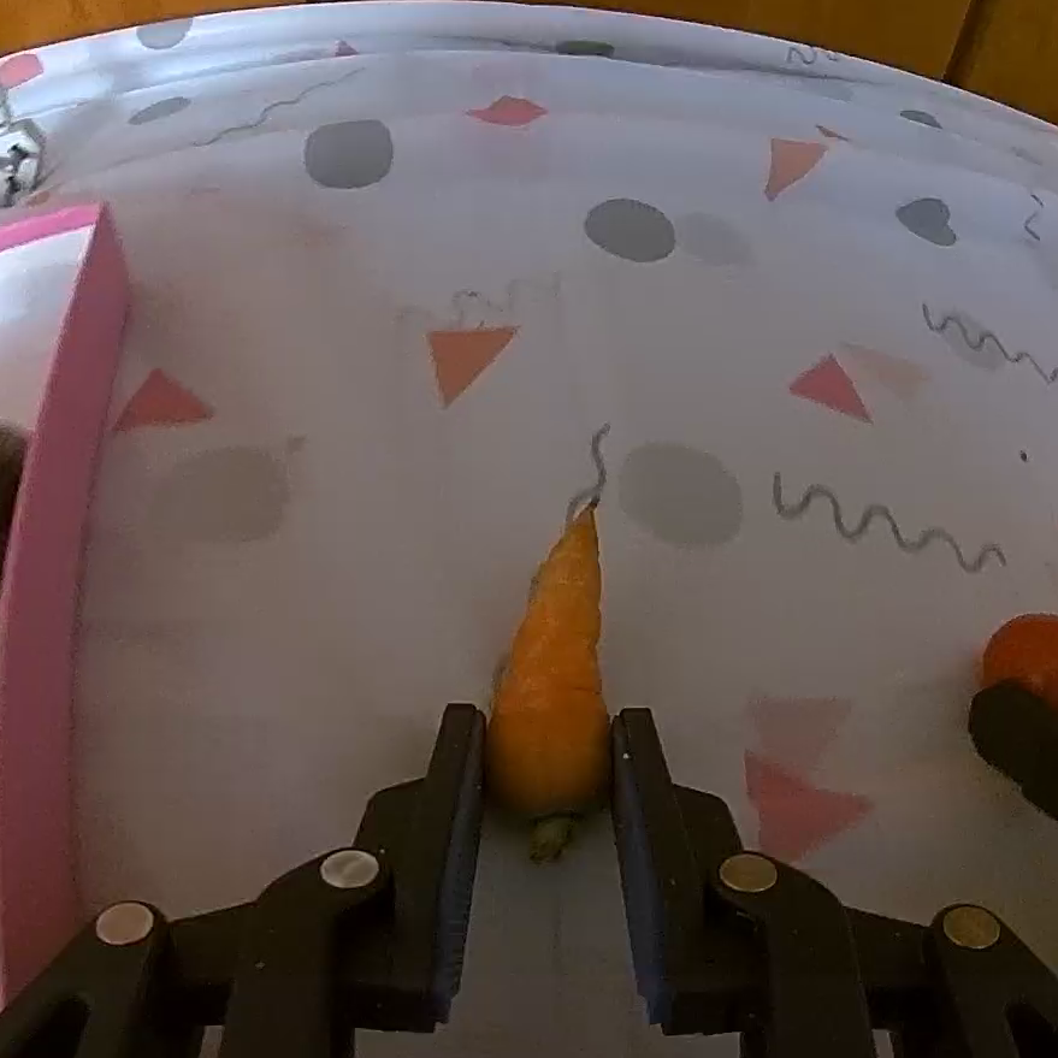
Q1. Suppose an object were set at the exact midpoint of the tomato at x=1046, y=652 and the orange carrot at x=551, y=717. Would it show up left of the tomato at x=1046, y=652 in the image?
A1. Yes

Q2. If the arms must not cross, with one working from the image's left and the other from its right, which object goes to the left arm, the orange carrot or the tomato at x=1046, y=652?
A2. The orange carrot

